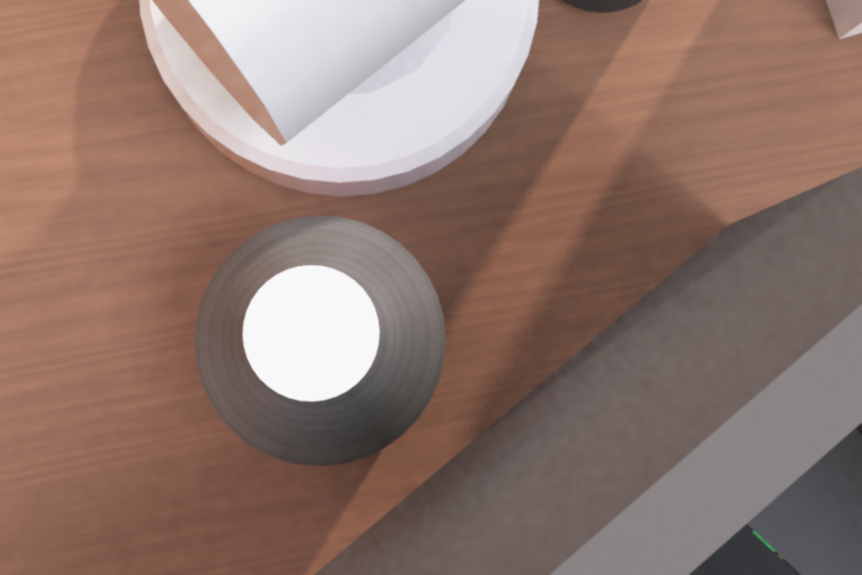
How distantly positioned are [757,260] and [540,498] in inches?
3.92

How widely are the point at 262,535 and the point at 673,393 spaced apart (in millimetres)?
207

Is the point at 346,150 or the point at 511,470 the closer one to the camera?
the point at 511,470

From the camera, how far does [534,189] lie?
0.387m

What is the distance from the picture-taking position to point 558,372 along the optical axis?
0.373m

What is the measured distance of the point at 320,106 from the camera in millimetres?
256

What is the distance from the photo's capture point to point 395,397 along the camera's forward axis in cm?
27.1

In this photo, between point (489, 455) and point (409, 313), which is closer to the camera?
point (409, 313)

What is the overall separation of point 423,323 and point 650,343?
59mm

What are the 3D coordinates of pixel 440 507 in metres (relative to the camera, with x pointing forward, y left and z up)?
(0.296, -0.003, -0.060)

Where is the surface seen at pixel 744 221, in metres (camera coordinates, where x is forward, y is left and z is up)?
(0.363, -0.105, 0.022)

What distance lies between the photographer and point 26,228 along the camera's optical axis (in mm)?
377

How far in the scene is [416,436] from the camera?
0.378 m

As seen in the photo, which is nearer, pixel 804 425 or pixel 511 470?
pixel 804 425

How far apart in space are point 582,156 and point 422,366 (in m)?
0.143

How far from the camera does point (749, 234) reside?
0.325m

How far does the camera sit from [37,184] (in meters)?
0.378

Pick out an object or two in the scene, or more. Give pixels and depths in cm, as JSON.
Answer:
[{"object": "bottle", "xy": [320, 340], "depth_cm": 24.1}]
